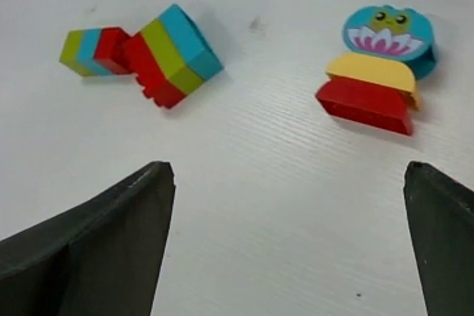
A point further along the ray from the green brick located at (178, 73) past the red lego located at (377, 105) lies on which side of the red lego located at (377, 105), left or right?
right

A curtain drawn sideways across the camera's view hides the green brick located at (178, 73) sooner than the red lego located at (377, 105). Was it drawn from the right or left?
left

